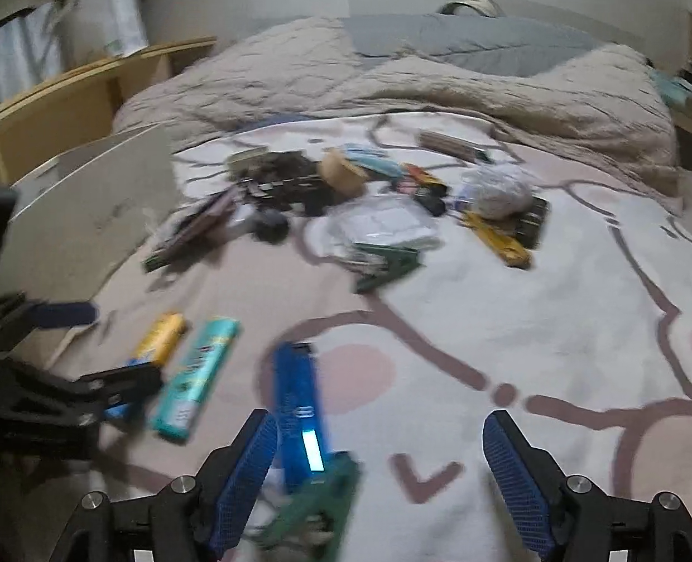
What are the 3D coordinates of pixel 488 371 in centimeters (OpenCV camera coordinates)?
(6.8, 4.2, 15.0)

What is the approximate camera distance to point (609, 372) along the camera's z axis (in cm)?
13.3

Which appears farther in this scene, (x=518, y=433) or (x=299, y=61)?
(x=299, y=61)

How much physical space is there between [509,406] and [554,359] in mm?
40

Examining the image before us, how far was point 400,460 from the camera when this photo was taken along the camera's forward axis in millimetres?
121

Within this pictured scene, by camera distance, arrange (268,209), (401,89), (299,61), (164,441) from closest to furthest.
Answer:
(164,441) → (268,209) → (401,89) → (299,61)

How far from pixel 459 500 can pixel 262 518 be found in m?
0.076

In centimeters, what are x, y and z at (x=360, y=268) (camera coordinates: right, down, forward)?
(1.0, -0.8, 23.2)

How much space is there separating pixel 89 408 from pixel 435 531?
152 millimetres

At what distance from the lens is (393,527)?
9.9cm

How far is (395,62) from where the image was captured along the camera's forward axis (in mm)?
718

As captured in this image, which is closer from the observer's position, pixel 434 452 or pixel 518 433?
pixel 518 433

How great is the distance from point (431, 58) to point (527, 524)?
3.171ft

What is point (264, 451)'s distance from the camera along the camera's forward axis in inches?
3.87

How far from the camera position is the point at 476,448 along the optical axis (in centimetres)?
11.9

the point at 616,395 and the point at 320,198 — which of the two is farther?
the point at 320,198

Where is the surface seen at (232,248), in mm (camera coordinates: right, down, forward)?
(-93, -29, 273)

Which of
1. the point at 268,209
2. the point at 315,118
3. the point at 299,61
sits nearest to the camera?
the point at 268,209

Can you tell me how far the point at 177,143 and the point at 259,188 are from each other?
432 millimetres

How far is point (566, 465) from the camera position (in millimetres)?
102

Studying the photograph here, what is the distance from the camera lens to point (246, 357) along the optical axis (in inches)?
7.07

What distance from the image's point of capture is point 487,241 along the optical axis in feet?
0.784

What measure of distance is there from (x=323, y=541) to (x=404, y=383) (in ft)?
0.265
